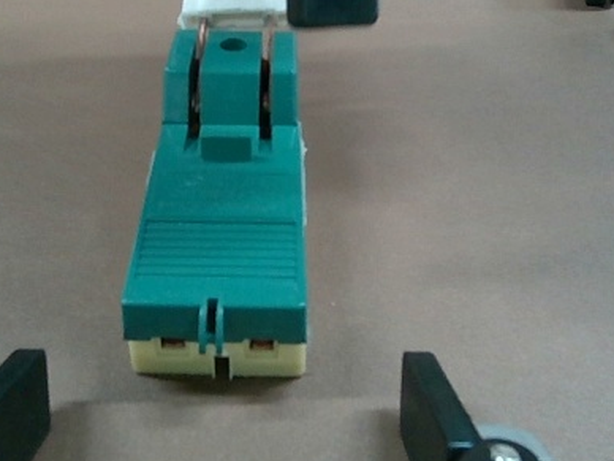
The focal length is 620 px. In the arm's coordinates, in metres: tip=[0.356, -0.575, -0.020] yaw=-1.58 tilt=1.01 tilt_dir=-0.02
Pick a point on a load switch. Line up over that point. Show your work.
Load switch: at (220, 230)
Where the gripper would land: (222, 389)
Offset right in the picture ≈ 0.001 m
Offset up in the picture ≈ 0.021 m
Picture right, in the arm's axes = (cos(yaw), sin(yaw)) = (cos(-1.58), sin(-1.58)) = (-0.009, -1.000)
Picture up, in the arm's axes = (-sin(yaw), cos(yaw)) = (1.000, -0.009)
Move = offset right * picture right + offset up * picture up = 0.001 * (-0.009, -1.000) + 0.021 * (1.000, -0.009) = (0.021, -0.001) m
New position = tip + move = (0.356, -0.575) + (0.021, -0.001) = (0.377, -0.576) m
Length of the move = sqrt(0.021^2 + (-0.001)^2) = 0.021 m
Lined up before the move (within 0.02 m)? 0.021 >= 0.02, so no
